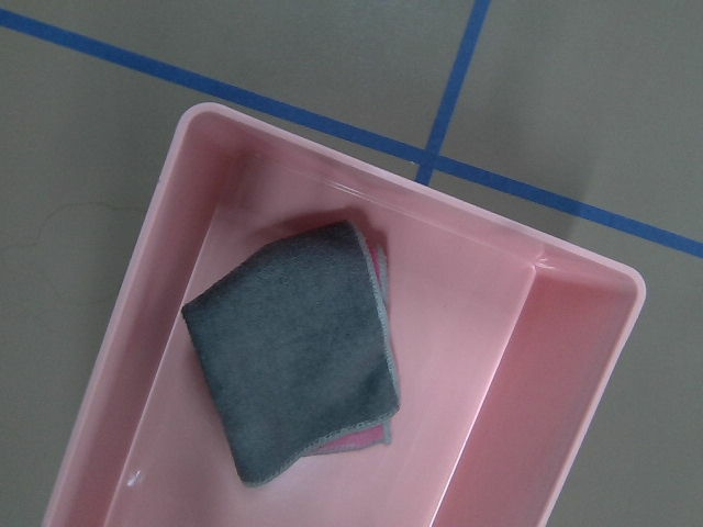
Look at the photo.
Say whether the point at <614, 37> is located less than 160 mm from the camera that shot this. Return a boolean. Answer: False
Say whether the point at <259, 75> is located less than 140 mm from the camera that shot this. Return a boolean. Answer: False
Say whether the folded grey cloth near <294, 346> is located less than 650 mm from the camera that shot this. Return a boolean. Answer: True
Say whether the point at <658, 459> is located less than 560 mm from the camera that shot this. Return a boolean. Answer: True
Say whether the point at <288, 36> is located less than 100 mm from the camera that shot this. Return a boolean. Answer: False
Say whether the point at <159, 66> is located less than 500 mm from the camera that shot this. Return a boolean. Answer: True
